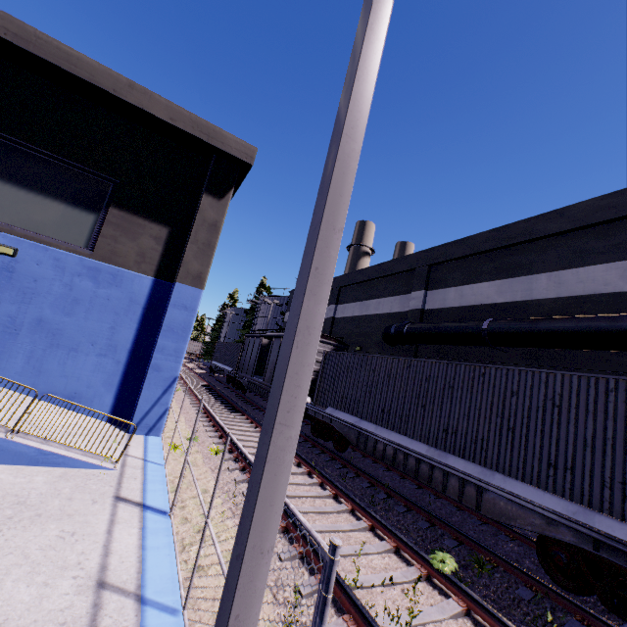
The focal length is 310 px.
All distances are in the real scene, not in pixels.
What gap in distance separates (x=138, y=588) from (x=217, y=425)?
869 centimetres

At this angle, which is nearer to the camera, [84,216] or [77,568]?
[77,568]

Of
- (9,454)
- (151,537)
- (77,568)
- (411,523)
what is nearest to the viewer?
(77,568)

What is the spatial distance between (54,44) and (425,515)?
16.7m

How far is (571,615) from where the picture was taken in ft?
17.3

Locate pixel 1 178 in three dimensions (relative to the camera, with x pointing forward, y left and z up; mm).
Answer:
(9211, 9168, 3958)

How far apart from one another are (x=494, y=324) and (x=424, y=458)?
5.92m

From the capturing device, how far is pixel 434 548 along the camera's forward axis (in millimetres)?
6848

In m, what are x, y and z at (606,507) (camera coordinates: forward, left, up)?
(5.36, -5.02, -3.32)

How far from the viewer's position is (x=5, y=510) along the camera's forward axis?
4855 mm

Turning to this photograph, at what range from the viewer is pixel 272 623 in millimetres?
3934

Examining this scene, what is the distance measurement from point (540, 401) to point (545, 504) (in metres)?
1.94

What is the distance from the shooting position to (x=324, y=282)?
2027 millimetres

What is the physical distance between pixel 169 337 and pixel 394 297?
1312 centimetres

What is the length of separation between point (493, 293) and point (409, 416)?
7400 millimetres

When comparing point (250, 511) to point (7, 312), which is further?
point (7, 312)

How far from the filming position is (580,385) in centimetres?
617

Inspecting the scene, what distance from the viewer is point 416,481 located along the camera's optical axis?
36.0ft

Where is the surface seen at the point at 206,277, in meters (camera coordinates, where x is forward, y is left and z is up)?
(11.16, 3.82, 1.27)

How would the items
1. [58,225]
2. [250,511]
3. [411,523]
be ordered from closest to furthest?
[250,511]
[411,523]
[58,225]

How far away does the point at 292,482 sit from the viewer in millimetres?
8461

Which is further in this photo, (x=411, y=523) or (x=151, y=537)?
(x=411, y=523)

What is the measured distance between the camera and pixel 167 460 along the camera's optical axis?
795 cm
